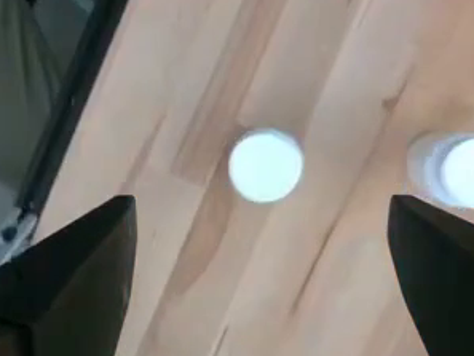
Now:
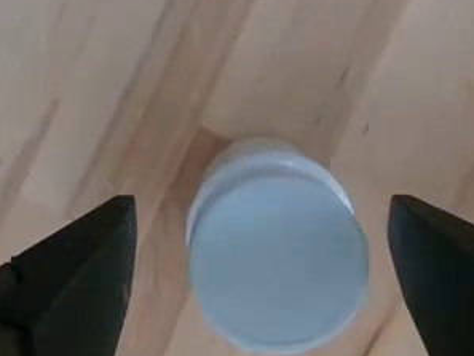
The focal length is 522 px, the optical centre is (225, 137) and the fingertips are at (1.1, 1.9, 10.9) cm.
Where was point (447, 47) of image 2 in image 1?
[360, 77]
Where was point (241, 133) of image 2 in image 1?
[257, 124]
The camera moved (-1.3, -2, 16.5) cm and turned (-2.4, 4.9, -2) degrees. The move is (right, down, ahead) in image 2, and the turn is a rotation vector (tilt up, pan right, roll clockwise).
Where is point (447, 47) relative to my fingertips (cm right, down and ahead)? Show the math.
Match in image 1: (360, 77)
Lens distortion: small
Without the rotation = (360, 77) rotated by (2.4, -4.9, 2) degrees = (316, 60)
Disparity in x = 316 - 447 = -131 px
Pixels from centre = 316 - 225 = 91 px
Depth = (focal length * move right - pixels from centre * move ahead) / disparity = (522 * (-1.3) - 91 * 16.5) / (-131) = (-678.6 - 1501.5) / (-131) = -2180.1 / (-131) = 16.6 cm
Right of the camera = (x - centre x) * depth / focal length = (447 - 225) * 16.6 / 522 = 7.1 cm
Down from the camera = (y - centre y) * depth / focal length = (47 - 137) * 16.6 / 522 = -2.9 cm
Offset = (right, down, depth) - fingertips = (7.1, -2.9, 16.6) - (1.1, 1.9, 10.9) = (6.0, -4.8, 5.7) cm
Between the fingers? no
